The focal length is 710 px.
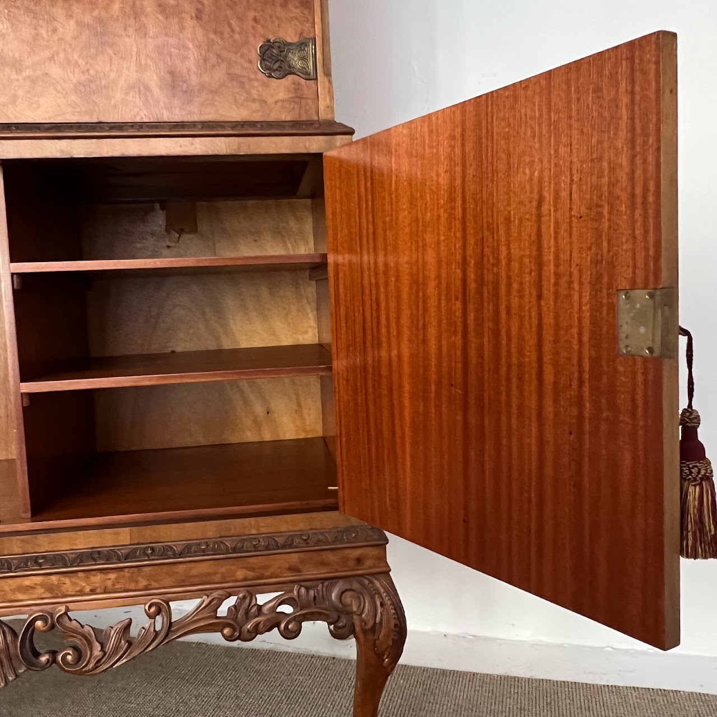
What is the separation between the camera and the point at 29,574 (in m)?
1.09

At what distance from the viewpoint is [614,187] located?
70cm

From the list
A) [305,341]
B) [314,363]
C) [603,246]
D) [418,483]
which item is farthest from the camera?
[305,341]

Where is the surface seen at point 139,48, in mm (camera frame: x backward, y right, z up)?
(-1042, -321, 454)

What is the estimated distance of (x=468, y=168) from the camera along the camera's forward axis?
2.74ft

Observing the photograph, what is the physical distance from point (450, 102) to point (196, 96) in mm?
825

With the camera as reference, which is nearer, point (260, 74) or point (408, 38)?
point (260, 74)

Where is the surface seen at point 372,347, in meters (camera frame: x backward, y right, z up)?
(-1.02, 0.02, 0.02)

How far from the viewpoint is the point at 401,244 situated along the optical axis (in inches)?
37.1

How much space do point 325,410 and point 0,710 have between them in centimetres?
105

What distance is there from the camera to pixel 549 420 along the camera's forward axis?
79 centimetres

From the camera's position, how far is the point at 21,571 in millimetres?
1087

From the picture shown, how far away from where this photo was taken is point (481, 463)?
876mm

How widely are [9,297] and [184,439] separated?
65 cm

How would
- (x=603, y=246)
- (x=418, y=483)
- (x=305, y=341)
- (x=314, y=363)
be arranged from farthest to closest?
(x=305, y=341) > (x=314, y=363) > (x=418, y=483) > (x=603, y=246)

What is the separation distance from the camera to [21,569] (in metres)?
1.09

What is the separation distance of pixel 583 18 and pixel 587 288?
114 centimetres

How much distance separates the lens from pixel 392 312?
0.97 meters

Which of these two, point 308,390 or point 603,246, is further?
point 308,390

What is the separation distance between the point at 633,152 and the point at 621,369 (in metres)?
0.21

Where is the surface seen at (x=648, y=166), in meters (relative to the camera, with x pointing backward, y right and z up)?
(-0.67, 0.27, 0.18)

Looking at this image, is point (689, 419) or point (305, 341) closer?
point (689, 419)

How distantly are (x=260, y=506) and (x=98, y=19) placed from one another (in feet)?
2.52
